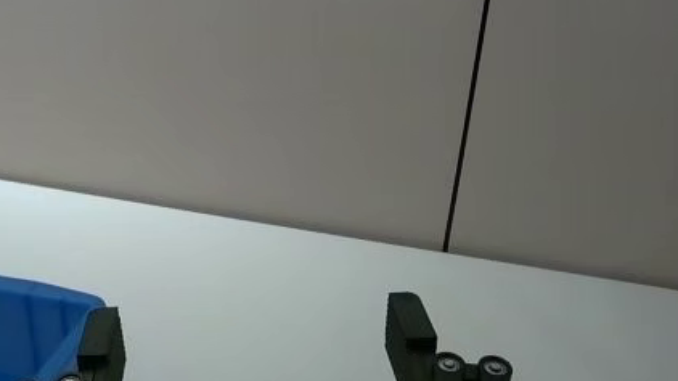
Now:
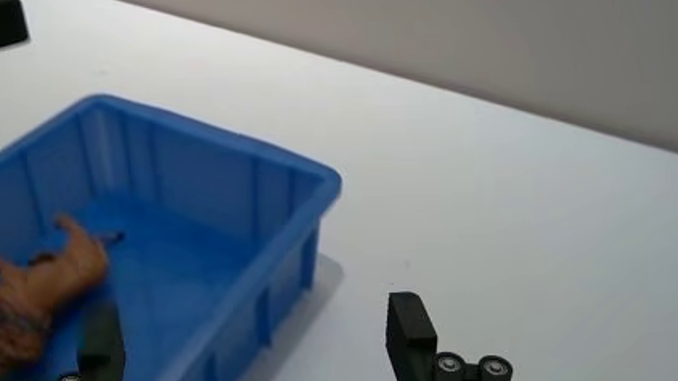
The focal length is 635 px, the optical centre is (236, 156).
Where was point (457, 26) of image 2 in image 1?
[210, 160]
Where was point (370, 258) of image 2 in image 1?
[147, 374]
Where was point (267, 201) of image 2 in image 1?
[43, 336]
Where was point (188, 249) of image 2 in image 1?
out of view
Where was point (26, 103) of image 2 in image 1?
out of view
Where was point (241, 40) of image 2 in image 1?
[23, 190]
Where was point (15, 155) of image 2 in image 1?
out of view
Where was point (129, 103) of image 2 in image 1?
out of view
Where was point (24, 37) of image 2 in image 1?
out of view
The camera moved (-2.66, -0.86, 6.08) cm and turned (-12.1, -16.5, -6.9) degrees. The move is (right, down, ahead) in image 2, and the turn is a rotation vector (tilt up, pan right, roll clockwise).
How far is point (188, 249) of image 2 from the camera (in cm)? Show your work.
Match in image 1: out of view, so can't triangulate
Estimated depth ~ 38.6 cm
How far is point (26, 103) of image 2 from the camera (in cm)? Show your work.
Match in image 1: out of view, so can't triangulate
Estimated depth ~ 53.6 cm
